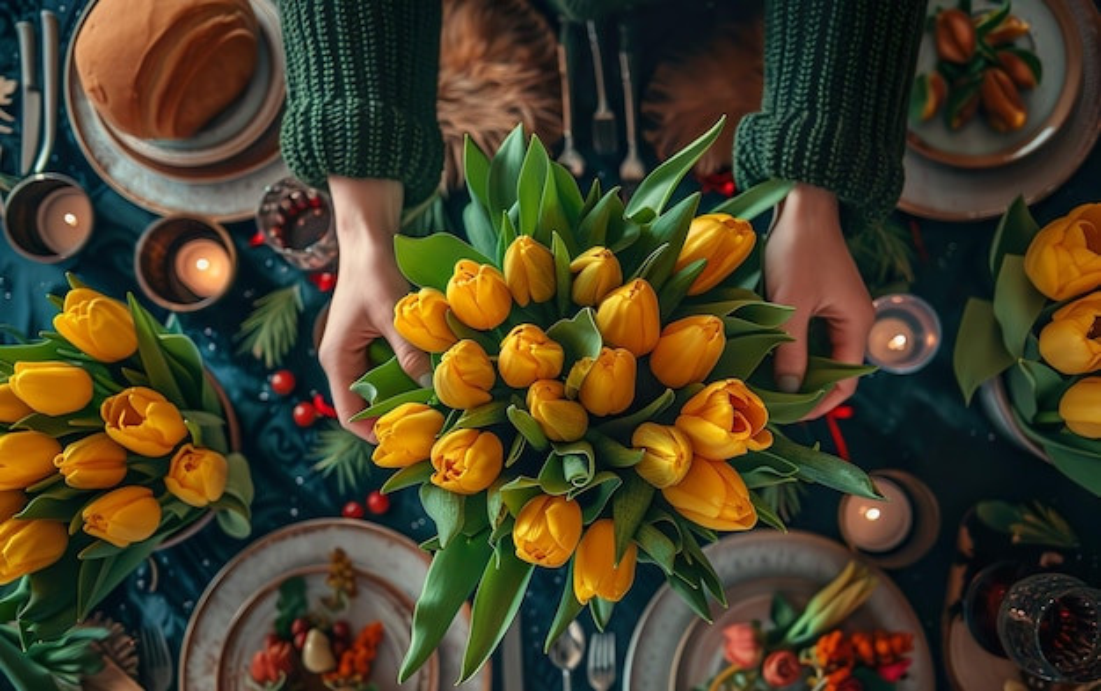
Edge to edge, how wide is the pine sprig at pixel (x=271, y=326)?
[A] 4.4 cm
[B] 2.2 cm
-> [A] 4.4 cm
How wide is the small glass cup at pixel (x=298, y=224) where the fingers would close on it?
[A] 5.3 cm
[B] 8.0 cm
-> [B] 8.0 cm
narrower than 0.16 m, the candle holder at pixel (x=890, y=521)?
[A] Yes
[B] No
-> [A] Yes
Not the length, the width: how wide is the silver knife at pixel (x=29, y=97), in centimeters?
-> 1.7 cm
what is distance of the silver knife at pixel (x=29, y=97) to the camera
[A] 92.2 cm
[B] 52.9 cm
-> [A] 92.2 cm
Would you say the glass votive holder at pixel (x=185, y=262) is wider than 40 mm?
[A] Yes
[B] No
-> [A] Yes
